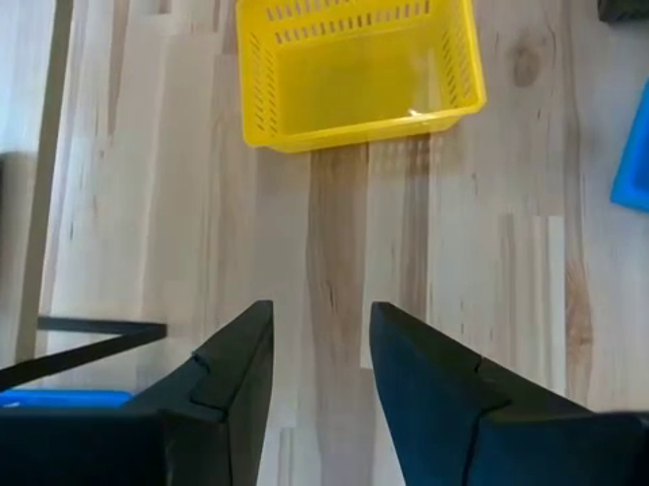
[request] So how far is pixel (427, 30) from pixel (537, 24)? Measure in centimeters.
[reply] 7.8 centimeters
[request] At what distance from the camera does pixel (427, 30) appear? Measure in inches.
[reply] 13.7 inches
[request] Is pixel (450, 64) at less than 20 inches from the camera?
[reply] Yes
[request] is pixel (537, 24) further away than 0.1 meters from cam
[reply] Yes
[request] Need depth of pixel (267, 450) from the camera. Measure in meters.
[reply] 0.321 meters
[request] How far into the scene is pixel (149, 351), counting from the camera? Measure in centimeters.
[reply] 34.6 centimeters
